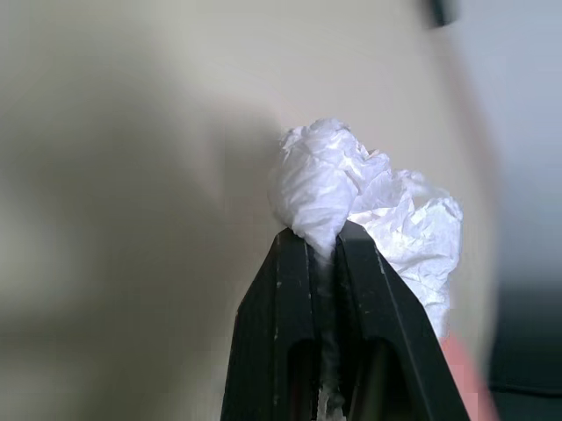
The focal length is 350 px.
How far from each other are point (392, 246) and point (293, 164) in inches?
1.81

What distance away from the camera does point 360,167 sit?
0.308 ft

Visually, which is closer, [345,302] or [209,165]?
[345,302]

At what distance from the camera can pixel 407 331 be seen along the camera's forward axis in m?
0.059

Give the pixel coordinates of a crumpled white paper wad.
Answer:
(369, 202)

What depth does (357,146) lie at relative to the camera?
0.308 ft

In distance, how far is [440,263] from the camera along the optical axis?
4.60 inches

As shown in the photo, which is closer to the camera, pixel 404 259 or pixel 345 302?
pixel 345 302

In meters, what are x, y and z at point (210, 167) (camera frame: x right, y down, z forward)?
(-0.024, -0.015, 0.126)

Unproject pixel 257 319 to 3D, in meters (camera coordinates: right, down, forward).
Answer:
(-0.003, 0.020, 0.062)

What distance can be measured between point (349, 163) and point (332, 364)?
0.155 ft

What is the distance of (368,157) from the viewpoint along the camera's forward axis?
0.336 ft

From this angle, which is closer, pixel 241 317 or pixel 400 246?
pixel 241 317

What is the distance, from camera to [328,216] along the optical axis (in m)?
0.076

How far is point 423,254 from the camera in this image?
11.4cm

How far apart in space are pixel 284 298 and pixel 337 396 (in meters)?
0.026

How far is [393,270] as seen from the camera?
0.069 meters
